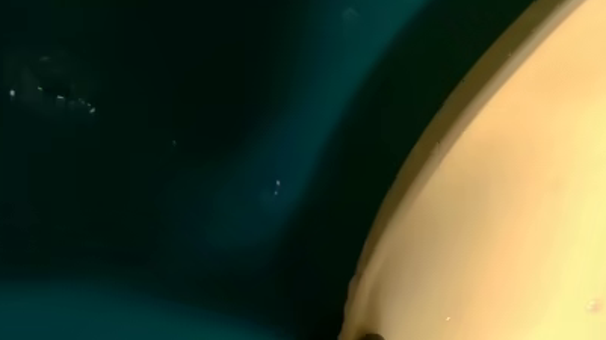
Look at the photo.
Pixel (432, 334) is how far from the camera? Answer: 10.2cm
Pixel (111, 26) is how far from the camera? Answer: 6.8cm
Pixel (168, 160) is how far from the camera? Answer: 7.7cm
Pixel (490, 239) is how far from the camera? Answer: 9.8cm
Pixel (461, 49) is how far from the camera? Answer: 7.9cm
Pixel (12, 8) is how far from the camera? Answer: 6.6cm
